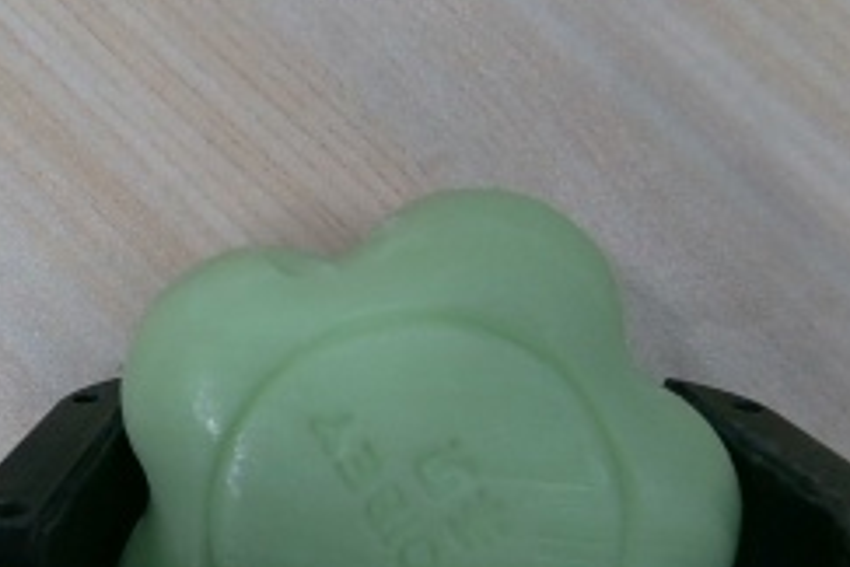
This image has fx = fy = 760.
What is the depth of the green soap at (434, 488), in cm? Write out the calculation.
Actual size ≈ 5.1 cm
Opposite edges: (152, 479), (736, 498)
Size in the image = √((736 - 152)² + (498 - 479)²) = 584 px
Depth = focal length · actual size / size in the image = 760 · 5.1 / 584 = 6.6 cm
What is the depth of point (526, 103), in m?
0.104
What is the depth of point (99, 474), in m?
0.073
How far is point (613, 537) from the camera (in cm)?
6.2
